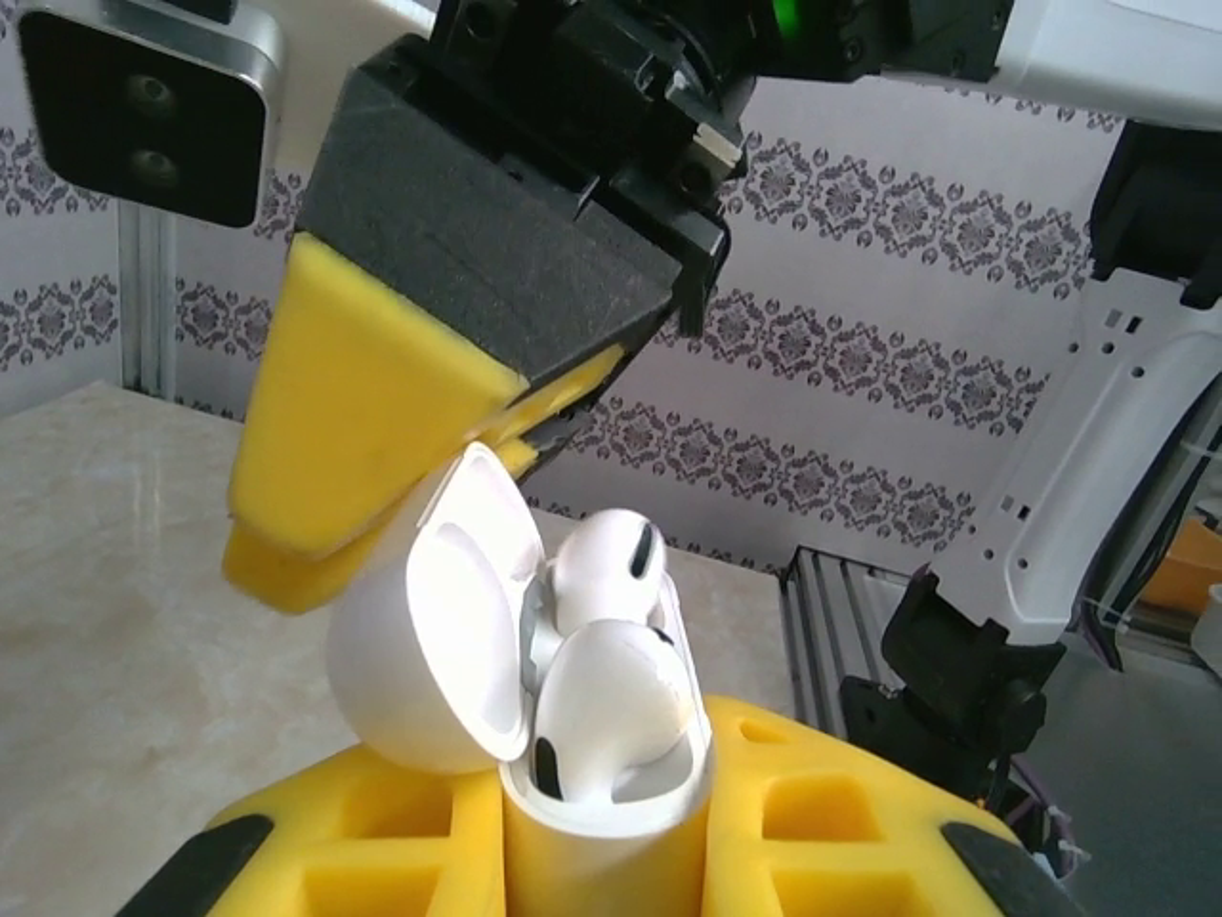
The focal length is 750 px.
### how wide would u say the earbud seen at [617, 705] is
Just about 1.4 cm.

